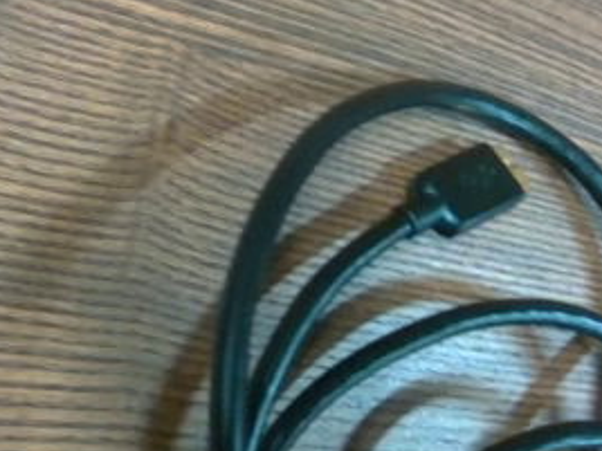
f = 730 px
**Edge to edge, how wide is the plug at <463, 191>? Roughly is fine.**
14 millimetres

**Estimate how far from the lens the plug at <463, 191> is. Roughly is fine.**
151 millimetres

